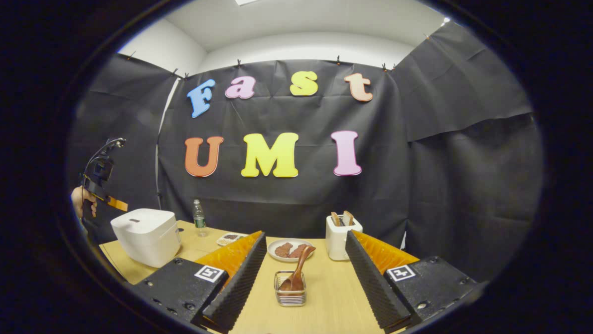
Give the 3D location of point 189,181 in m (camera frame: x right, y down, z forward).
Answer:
(-0.764, 0.111, 0.944)

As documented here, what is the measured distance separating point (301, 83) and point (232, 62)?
2.878 ft

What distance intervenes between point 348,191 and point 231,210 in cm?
74.5

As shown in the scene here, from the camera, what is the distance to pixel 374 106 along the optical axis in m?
0.931

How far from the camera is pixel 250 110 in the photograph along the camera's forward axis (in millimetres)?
1005

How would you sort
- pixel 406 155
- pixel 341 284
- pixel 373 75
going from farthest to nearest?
pixel 373 75
pixel 406 155
pixel 341 284

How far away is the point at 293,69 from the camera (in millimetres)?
1039

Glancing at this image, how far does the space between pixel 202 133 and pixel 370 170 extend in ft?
3.882

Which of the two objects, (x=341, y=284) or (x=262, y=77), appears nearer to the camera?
(x=341, y=284)

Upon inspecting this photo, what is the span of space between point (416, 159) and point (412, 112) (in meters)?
0.367

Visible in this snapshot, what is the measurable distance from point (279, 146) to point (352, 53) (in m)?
1.289

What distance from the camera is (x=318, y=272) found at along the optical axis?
44.0 centimetres

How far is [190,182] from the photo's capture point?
94.3 centimetres

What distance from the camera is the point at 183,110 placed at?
3.238 ft

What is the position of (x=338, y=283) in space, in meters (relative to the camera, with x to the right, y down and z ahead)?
(0.129, 0.417, 0.361)

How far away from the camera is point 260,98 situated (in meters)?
1.013

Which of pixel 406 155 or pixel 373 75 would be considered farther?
pixel 373 75

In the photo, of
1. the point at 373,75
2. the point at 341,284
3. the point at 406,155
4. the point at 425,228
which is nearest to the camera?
the point at 341,284

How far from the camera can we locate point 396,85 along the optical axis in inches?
37.10

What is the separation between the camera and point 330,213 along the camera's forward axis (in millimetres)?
899

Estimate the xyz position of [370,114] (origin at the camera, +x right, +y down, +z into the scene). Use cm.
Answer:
(49.3, -40.1, 92.7)

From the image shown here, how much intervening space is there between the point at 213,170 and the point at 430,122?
1.410 m

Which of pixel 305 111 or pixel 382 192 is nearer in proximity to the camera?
pixel 382 192
